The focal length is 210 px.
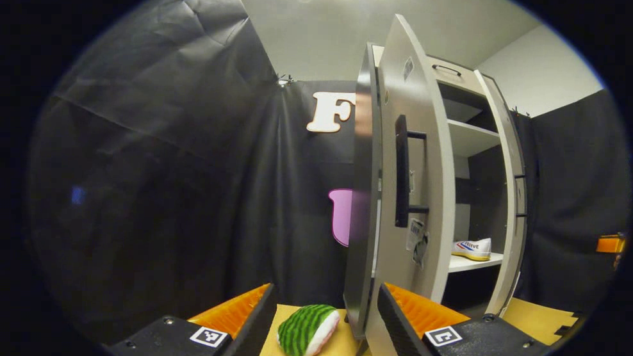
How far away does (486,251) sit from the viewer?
374mm

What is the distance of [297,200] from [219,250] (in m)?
0.50

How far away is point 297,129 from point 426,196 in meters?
0.92

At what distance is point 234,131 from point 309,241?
650 millimetres

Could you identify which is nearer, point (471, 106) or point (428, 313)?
point (428, 313)

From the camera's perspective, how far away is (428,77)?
0.665 feet

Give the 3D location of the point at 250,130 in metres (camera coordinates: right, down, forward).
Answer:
(-0.259, -0.214, 0.751)

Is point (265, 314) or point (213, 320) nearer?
point (213, 320)

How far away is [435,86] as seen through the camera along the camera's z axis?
0.20 metres

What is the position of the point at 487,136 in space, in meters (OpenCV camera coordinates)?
(0.541, -0.169, 0.474)

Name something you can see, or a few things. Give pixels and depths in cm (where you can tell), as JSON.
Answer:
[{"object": "green striped plush toy", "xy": [307, 331], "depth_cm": 38.6}, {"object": "dark vertical handle", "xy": [402, 171]}]

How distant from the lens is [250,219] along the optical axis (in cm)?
78.6

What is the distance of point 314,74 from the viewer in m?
1.17

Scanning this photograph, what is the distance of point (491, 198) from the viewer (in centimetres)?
52.4

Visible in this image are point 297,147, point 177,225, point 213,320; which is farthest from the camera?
point 297,147

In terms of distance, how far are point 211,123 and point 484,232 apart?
97.1 cm

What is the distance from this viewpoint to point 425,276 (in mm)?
174

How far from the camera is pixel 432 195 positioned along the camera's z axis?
0.19 meters
